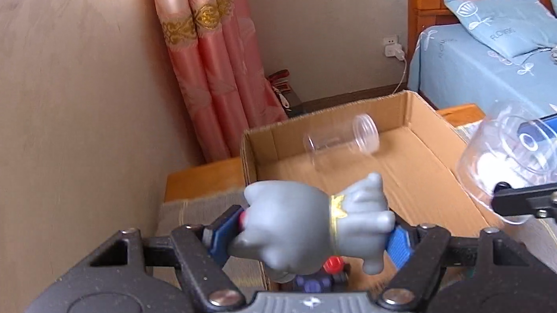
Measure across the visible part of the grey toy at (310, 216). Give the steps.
Physical size ≈ 3.8 cm
Endpoints: (308, 185), (314, 272)
Apparent size = √((314 - 308)² + (272 - 185)²) = 87 px
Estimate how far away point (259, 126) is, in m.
0.80
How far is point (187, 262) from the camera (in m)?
0.07
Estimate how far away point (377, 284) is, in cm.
25.9
